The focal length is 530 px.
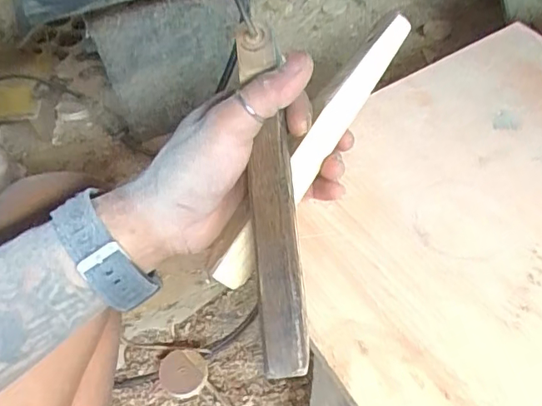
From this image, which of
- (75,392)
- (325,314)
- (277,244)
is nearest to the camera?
(277,244)

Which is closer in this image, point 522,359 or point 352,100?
point 522,359

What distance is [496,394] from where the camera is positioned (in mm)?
255

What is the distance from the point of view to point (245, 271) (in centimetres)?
29.0

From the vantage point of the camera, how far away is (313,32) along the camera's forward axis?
1.117m

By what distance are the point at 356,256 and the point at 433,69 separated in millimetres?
190

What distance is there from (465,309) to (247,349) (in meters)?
0.372

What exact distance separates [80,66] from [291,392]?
3.060 feet

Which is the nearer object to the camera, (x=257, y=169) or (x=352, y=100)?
(x=257, y=169)

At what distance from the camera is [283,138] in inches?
10.96

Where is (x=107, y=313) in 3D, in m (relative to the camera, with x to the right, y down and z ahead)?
(-0.117, 0.079, 0.382)

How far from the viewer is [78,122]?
3.040 feet

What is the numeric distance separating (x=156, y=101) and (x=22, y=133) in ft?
0.971

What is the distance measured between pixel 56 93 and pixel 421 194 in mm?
844

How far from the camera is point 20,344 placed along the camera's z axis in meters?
0.276

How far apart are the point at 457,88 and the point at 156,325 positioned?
0.443 metres

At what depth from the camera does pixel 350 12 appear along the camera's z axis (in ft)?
3.801

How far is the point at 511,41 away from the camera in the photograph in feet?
1.390

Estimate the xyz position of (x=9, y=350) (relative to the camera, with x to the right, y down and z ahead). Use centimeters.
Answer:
(-13.5, 7.6, 27.5)

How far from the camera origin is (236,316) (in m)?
0.645

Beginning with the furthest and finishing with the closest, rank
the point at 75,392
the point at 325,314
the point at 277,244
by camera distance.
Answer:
the point at 75,392
the point at 325,314
the point at 277,244

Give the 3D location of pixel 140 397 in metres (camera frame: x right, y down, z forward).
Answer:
(-0.145, 0.216, 0.590)
